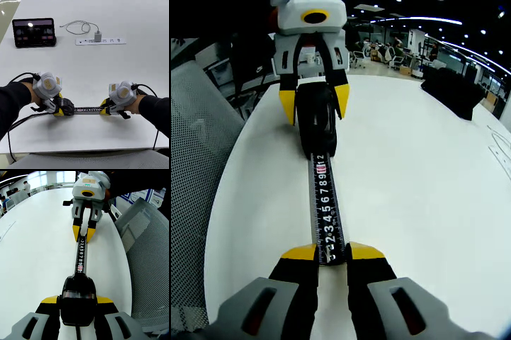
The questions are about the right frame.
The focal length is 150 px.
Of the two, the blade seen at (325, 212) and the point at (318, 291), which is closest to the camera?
The point at (318, 291).
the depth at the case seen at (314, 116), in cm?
15.5 cm.
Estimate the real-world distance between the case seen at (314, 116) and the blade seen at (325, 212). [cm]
10.0 cm.
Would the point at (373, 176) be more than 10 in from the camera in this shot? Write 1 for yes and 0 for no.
0
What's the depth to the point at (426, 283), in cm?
9.6 cm.
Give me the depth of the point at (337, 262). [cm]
10.6 cm.
